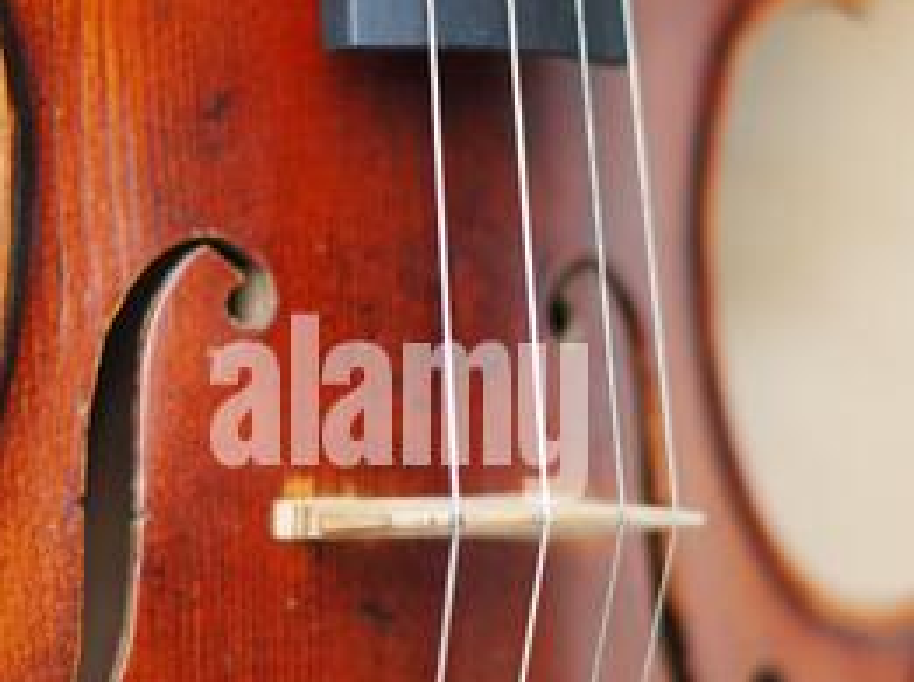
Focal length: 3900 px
### Give me a length estimate for the violin bridge near 471,519. Give it in centimeters. Reply in plain English.
The true length of the violin bridge near 471,519, not its pixel size, is 4.2 cm.

### Between the violin bridge near 471,519 and the f-hole near 103,540, what's the distance (centimeters)? Reply in plain English.
Taking depth into account, the violin bridge near 471,519 and the f-hole near 103,540 are 3.5 cm apart.

### what is distance of the violin bridge near 471,519 to the camera
Give it in centimeters. Reply in plain English.
The camera is separated from the violin bridge near 471,519 by 37.7 cm.

### Depth to the f-hole near 103,540, please. Give it in centimeters. Reply in plain English.
The range from the camera to the f-hole near 103,540 is 37.4 cm.

